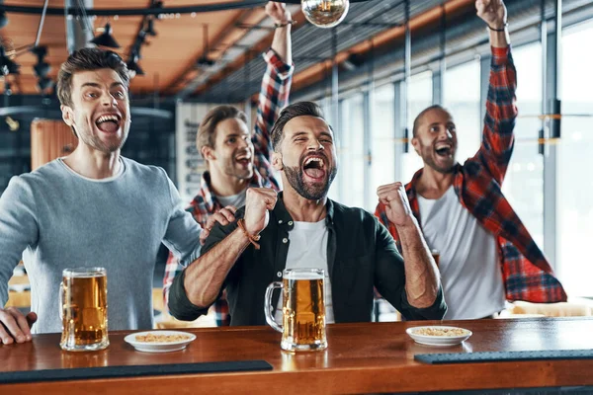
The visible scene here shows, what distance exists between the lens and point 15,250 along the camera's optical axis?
7.04 feet

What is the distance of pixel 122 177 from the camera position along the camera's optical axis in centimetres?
243

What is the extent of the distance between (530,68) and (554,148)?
37.3 inches

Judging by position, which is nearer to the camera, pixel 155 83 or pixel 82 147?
pixel 82 147

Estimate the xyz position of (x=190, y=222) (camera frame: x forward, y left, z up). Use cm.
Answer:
(261, 37, -9)

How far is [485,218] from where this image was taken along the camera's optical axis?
334cm

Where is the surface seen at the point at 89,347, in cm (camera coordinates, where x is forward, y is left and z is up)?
(172, 47, -34)

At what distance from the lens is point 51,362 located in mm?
1604

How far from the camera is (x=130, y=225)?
2383 millimetres

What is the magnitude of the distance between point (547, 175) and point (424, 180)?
4064mm

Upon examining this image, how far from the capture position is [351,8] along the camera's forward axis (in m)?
7.09

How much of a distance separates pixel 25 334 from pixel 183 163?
14.4 meters

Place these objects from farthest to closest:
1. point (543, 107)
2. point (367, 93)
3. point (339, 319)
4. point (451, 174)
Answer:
point (367, 93) → point (543, 107) → point (451, 174) → point (339, 319)

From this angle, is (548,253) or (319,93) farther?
(319,93)

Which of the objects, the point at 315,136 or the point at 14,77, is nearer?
the point at 315,136

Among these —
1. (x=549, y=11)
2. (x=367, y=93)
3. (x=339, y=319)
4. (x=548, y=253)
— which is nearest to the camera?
(x=339, y=319)

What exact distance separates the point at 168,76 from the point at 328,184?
14.1 m

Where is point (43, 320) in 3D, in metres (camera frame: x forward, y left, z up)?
(2.29, 0.77, -0.37)

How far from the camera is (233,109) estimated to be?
3779 mm

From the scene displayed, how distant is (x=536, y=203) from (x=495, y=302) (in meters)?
4.59

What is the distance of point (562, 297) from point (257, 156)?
1.69 m

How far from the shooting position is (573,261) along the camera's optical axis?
7281 millimetres

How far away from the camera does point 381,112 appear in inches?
466
